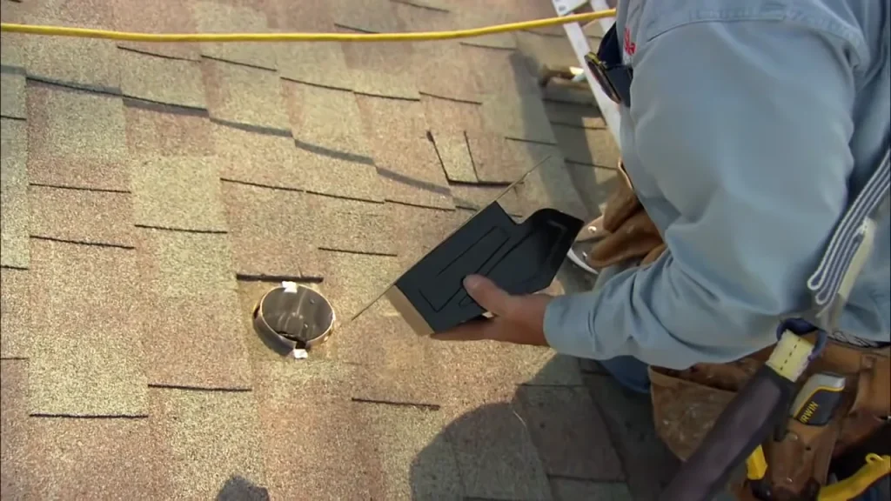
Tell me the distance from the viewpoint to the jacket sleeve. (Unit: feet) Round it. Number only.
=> 5
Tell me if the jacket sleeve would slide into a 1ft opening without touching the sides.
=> yes
